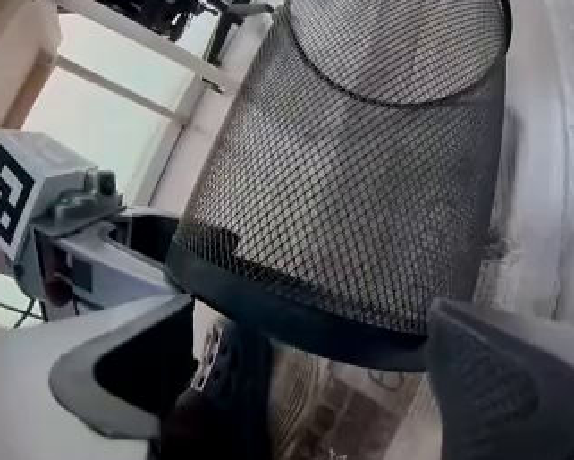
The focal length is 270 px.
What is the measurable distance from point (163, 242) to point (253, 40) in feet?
3.577

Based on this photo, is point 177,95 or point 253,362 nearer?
point 253,362

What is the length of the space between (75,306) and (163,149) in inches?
49.42

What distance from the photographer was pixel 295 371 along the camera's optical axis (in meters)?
0.351

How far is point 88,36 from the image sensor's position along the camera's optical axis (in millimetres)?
1039

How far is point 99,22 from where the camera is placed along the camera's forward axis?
47.6cm

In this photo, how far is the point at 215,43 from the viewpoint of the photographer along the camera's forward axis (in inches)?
36.91

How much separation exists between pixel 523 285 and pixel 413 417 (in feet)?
0.518

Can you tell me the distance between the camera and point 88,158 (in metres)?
1.296

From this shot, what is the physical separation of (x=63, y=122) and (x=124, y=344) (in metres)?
1.721

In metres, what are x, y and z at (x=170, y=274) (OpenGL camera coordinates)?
(-0.063, -0.026, -0.144)

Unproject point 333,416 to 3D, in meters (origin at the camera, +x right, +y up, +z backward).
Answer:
(0.050, -0.217, -0.292)

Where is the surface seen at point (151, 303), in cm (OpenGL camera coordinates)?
(-4.1, -2.3, -8.0)

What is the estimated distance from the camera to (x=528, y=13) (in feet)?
0.637

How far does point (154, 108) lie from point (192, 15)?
1.532 feet

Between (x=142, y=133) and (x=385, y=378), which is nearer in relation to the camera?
(x=385, y=378)

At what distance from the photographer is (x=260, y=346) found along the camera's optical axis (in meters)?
0.381

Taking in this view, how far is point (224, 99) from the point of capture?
961mm

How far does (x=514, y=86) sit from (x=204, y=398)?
52.7 cm

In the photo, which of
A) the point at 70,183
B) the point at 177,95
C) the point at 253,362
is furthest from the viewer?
the point at 177,95

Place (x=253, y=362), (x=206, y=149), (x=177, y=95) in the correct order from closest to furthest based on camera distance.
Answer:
(x=253, y=362)
(x=206, y=149)
(x=177, y=95)

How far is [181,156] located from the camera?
1.105 metres

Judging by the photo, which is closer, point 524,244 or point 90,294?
point 90,294
